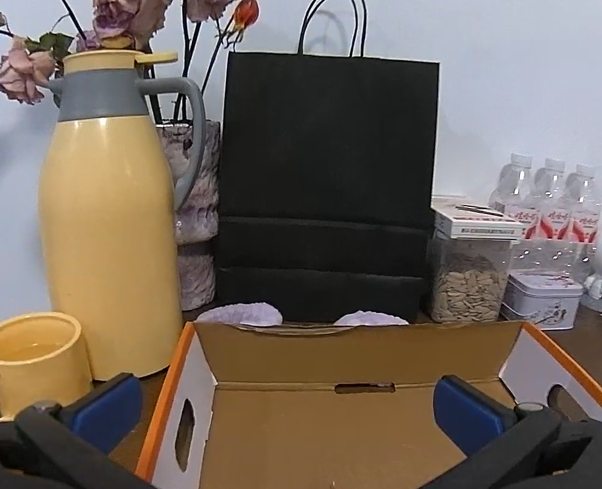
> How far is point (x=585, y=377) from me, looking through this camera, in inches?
11.9 in.
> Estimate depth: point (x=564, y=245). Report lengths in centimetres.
60.1 cm.
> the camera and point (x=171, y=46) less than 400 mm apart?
No.
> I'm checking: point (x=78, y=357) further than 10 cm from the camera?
Yes.
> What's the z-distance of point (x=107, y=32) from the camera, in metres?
0.385 m.
